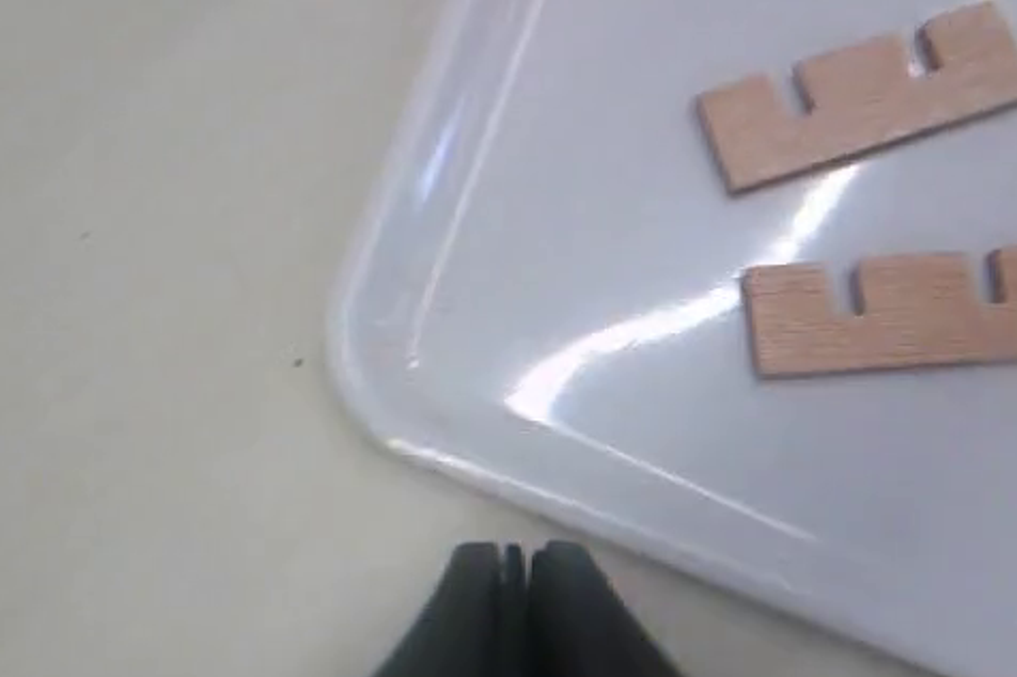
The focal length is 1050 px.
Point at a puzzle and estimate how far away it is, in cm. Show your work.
Location: (919, 317)
Edge pixels: (914, 255), (922, 366)
Size in pixels = √((922 − 914)² + (366 − 255)²) = 111 px
Physical size ≈ 2.7 cm
Depth = focal length × physical size ÷ size in pixels = 1050 × 2.7 ÷ 111 = 25.5 cm
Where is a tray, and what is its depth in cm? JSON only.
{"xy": [1000, 526], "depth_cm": 24.2}
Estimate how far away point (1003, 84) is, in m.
0.255
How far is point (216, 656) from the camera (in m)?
0.242
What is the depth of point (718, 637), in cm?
24.0
